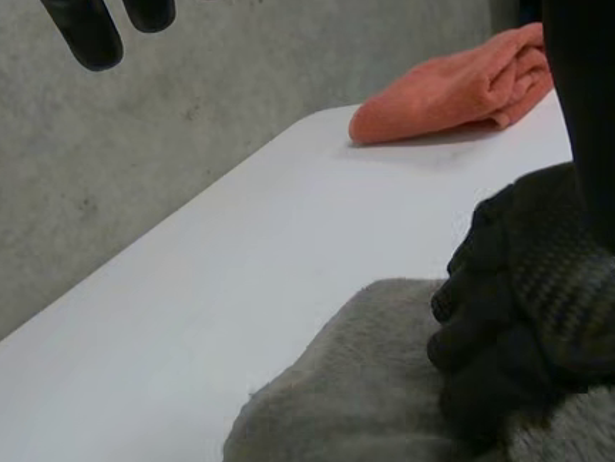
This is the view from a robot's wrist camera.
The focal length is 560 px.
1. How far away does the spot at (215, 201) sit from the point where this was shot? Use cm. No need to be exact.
75 cm
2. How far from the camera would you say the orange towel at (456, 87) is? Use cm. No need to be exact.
58 cm
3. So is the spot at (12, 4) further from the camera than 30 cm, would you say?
yep
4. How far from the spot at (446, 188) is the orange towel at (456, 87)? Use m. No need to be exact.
0.13 m
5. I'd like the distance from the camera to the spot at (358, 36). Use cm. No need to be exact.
110 cm
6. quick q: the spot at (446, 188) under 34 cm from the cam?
nope
